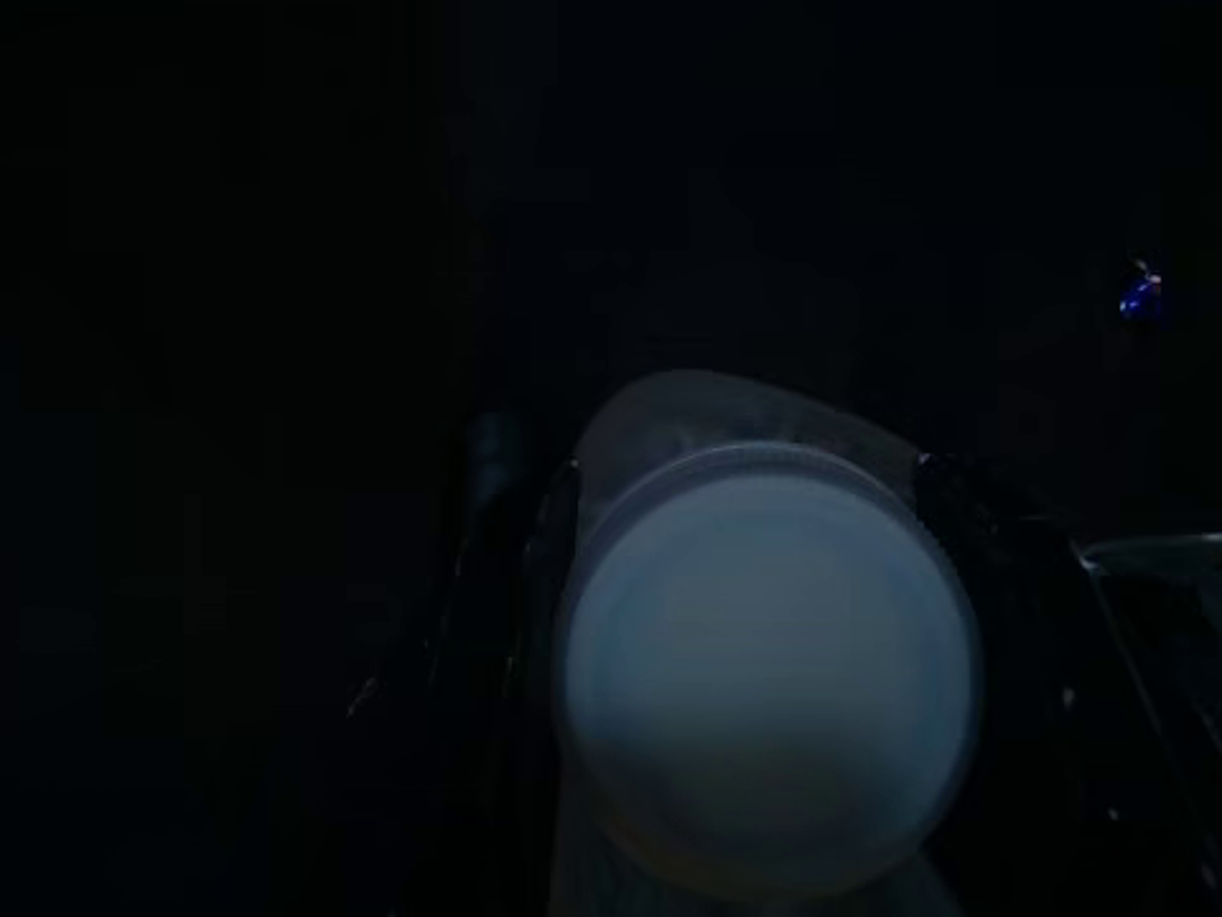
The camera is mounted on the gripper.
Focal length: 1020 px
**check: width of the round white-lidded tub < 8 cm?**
yes

